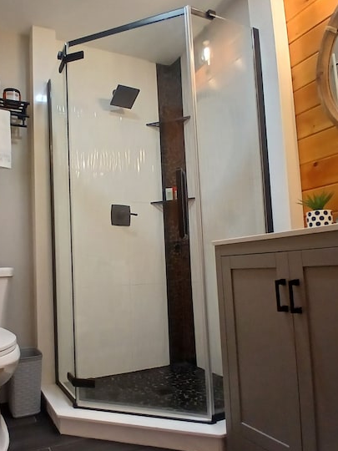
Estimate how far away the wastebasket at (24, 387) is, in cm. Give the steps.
Endpoints: (24, 348), (23, 417)
Physical size ≈ 39.7 cm
Size in pixels = √((24 - 23)² + (417 - 348)²) = 69 px
Focal length ≈ 350 px
Distance from the camera = focal length × physical size / size in pixels = 350 × 39.7 / 69 = 201.4 cm
